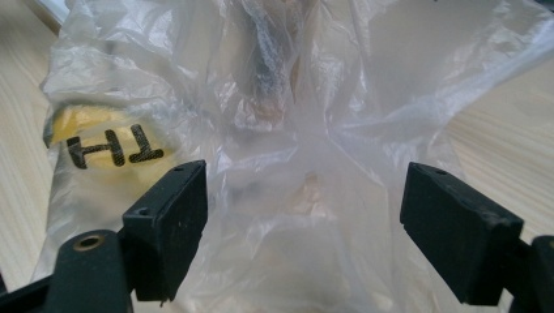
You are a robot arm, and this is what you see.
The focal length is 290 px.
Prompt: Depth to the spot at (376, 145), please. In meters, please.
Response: 0.231 m

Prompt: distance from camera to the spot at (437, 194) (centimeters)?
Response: 8.1 cm

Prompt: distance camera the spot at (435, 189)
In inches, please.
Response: 3.2 in

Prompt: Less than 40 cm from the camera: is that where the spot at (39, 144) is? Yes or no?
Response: Yes

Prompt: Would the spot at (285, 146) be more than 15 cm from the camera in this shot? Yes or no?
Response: Yes

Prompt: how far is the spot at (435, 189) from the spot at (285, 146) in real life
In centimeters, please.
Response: 15.1 cm

